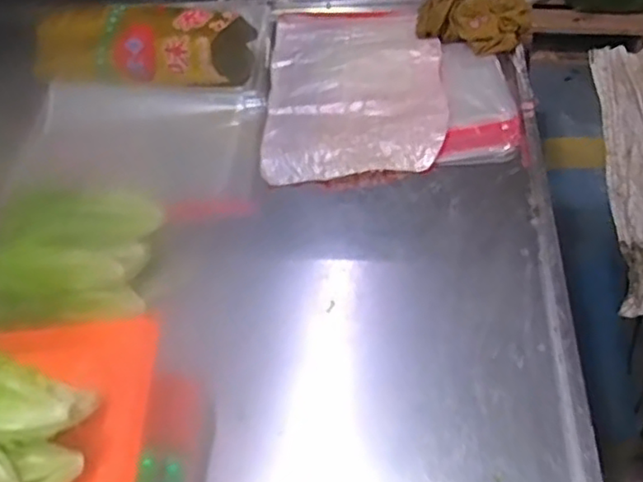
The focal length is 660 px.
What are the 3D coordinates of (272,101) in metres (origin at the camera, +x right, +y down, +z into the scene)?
(-0.069, -0.219, 1.047)

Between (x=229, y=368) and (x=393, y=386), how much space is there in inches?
7.47

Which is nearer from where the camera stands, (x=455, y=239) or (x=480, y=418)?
(x=480, y=418)

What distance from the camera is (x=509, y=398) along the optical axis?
2.384ft

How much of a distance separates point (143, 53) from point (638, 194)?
821mm

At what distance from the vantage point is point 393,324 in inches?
32.75

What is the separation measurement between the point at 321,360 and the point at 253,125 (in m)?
0.396

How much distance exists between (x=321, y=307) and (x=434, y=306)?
0.141 meters

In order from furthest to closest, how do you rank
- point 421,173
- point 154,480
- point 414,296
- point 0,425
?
point 421,173 → point 414,296 → point 154,480 → point 0,425

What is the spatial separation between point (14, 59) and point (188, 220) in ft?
1.934

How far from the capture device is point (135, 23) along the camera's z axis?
1.043m

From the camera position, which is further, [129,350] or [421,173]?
[421,173]

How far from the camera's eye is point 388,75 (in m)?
1.037

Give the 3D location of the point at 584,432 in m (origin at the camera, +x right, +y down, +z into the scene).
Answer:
(0.284, 0.206, 0.678)

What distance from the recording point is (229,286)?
87.0cm

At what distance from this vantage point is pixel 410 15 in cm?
113.3

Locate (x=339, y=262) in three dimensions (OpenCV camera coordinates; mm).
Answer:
(30, 27, 884)

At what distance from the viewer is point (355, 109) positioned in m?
1.006

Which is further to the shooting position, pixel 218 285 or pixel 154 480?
pixel 218 285

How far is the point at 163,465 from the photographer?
28.41 inches

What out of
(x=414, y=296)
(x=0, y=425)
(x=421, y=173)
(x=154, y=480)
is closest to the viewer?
(x=0, y=425)

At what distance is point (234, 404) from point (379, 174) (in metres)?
0.374

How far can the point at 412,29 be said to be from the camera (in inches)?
43.22
